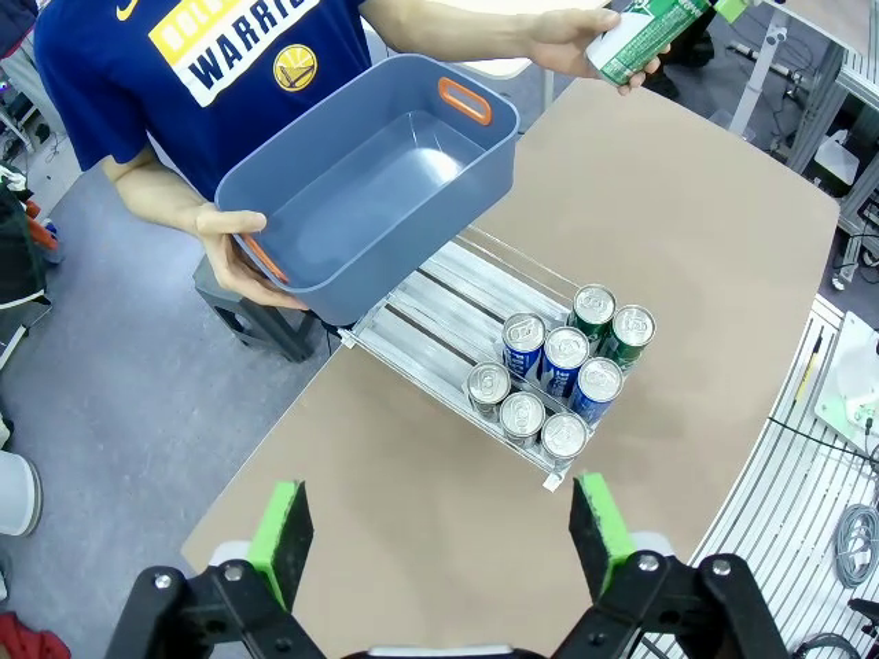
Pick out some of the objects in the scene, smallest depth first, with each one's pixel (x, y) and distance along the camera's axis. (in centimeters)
1. green soda can: [644, 28], 35.6 cm
2. blue soda can: [599, 382], 53.1 cm
3. silver soda can: [563, 435], 53.3 cm
4. green soda can: [632, 327], 54.8 cm
5. silver soda can: [522, 415], 54.8 cm
6. blue soda can: [566, 349], 55.1 cm
7. blue soda can: [523, 335], 56.4 cm
8. green soda can: [594, 306], 56.5 cm
9. silver soda can: [488, 383], 56.7 cm
10. metal rack: [782, 514], 66.9 cm
11. metal rack: [447, 317], 73.4 cm
12. gray plastic stool: [257, 326], 150.4 cm

